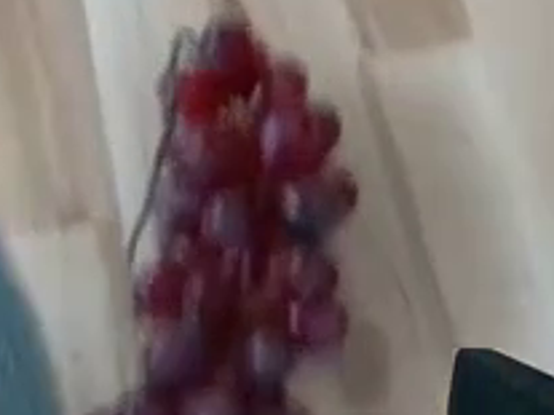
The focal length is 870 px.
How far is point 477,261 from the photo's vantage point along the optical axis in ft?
0.951

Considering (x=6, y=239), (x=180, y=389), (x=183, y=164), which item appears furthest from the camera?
(x=6, y=239)

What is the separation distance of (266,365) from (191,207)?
0.169 feet

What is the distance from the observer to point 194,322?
0.744ft

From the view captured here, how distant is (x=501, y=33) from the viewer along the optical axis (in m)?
0.323

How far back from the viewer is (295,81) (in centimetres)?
25.9

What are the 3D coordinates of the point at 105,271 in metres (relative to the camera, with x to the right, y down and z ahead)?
(-0.056, 0.021, 0.275)

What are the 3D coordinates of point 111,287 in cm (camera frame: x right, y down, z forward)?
(-5.4, 2.6, 27.3)

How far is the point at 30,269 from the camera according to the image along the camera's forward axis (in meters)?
0.272

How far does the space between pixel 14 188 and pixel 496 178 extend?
16.1cm

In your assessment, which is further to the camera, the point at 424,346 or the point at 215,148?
the point at 424,346

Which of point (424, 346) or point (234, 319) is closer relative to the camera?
point (234, 319)

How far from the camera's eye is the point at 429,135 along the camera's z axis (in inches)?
12.00

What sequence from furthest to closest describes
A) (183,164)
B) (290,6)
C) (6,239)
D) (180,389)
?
(290,6), (6,239), (183,164), (180,389)

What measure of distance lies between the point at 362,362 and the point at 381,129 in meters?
0.081

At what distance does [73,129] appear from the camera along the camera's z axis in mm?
292

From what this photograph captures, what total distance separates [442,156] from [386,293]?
0.053 metres

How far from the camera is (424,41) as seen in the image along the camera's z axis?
0.319m

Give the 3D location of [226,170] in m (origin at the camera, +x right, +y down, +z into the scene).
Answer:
(-0.015, -0.010, 0.244)

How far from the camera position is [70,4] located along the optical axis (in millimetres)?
310

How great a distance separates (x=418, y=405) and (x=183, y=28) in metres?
0.152

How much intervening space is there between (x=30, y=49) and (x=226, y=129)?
9.6 cm

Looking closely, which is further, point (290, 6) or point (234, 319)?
point (290, 6)
